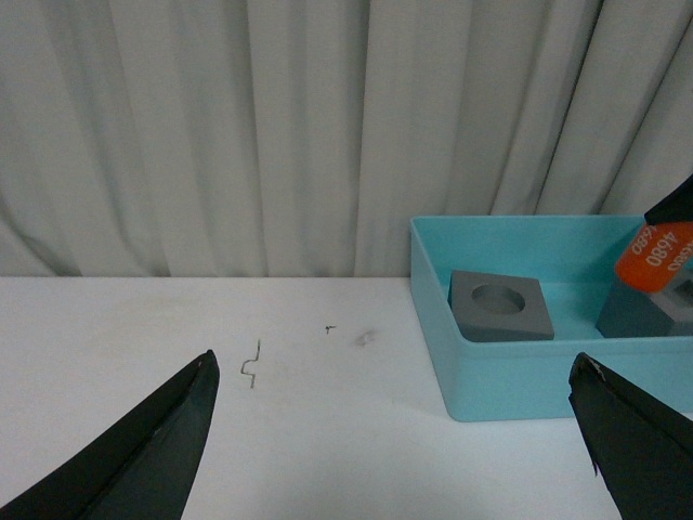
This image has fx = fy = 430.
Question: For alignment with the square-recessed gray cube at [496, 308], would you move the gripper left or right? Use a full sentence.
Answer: To reach the square-recessed gray cube at [496, 308], the hand has to go right.

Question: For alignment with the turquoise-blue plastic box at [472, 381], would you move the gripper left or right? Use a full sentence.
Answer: To reach the turquoise-blue plastic box at [472, 381], the hand has to go right.

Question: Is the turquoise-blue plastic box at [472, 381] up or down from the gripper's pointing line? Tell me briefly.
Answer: Move down.

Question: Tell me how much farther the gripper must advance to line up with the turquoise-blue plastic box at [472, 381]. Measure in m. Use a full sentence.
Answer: The fingertips would draw level with the turquoise-blue plastic box at [472, 381] after a forward move of 0.187 m.

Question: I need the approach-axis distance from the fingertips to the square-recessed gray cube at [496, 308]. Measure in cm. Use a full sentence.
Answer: For the fingertips to be even with the square-recessed gray cube at [496, 308], the arm must advance 27.0 cm.

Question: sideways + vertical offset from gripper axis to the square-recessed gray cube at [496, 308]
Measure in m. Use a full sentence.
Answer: It's 0.139 m right and 0.179 m down in the gripper's frame.

